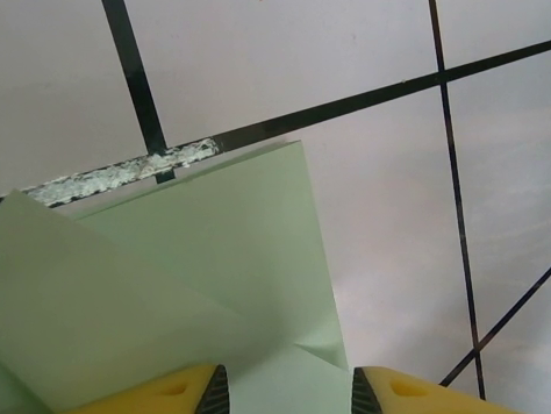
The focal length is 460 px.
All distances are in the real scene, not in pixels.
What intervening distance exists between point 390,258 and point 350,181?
0.028 meters

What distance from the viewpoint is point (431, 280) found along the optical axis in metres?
0.147

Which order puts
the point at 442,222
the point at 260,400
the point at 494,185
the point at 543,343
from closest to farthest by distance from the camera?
1. the point at 260,400
2. the point at 442,222
3. the point at 494,185
4. the point at 543,343

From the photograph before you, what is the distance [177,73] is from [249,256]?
1.58 inches

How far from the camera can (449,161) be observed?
150mm

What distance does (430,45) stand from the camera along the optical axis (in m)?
0.140

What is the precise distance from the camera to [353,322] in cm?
12.3

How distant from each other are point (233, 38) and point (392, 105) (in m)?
0.054

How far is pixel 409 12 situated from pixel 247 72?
6.3 cm

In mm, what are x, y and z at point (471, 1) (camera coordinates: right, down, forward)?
(66, -69, 154)

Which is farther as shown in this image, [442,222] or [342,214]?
[442,222]

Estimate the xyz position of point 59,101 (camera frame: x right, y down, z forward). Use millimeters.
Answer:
(-35, -17, 75)

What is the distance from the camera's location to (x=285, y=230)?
0.107 m

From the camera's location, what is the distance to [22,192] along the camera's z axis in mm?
72

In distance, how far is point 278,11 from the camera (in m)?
0.102

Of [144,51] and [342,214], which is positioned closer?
[144,51]

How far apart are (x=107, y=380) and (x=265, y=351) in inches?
1.41

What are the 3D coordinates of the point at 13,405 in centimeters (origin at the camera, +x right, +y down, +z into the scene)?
(-4.2, 3.2, 7.2)

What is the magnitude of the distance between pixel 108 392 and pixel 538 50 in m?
0.202

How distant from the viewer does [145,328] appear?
8.6cm

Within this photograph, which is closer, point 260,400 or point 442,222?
point 260,400

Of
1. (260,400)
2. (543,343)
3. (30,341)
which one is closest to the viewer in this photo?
(30,341)

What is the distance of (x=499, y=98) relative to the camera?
0.169 meters
